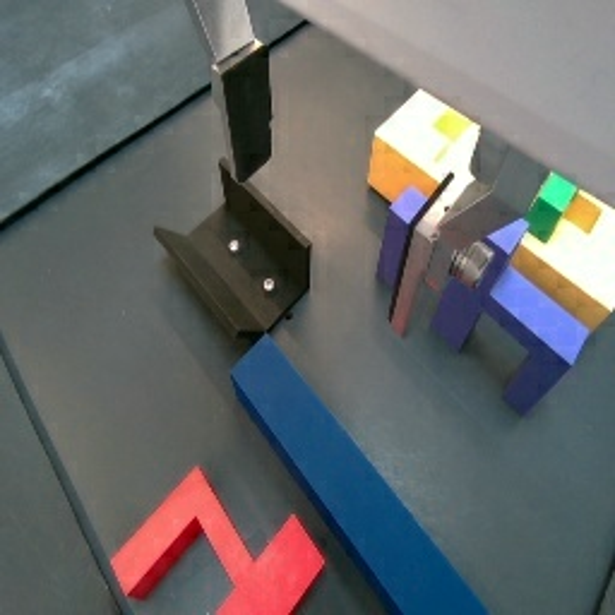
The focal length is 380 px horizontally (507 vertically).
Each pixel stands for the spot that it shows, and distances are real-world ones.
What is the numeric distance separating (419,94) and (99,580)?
429 millimetres

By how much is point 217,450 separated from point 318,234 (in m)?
0.189

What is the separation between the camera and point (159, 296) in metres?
0.354

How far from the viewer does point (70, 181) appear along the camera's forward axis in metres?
0.420

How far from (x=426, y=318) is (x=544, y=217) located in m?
0.111

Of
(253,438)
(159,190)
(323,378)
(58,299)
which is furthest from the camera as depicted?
(159,190)

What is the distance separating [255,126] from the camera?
6.58 inches

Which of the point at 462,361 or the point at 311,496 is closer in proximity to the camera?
the point at 311,496

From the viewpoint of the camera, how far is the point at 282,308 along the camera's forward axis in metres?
0.341

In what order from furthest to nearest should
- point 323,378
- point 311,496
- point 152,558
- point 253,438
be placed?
1. point 323,378
2. point 253,438
3. point 311,496
4. point 152,558

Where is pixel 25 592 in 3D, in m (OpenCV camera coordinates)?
(-0.163, 0.127, 0.220)

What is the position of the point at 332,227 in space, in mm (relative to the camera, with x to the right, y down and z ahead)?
(33, -63, 391)

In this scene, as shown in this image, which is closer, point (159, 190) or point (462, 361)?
point (462, 361)

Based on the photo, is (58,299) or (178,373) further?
(58,299)

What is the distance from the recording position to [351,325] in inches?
13.41

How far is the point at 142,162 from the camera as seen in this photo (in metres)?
0.433

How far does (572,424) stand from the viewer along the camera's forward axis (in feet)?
0.988

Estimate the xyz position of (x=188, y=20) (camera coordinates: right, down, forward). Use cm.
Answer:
(-14.3, -27.4, 47.3)

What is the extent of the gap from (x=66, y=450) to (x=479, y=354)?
34.7cm

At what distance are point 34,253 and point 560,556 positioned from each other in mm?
498

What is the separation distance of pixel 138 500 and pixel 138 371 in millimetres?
83

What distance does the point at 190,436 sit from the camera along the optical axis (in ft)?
0.977

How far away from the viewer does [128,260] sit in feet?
1.223
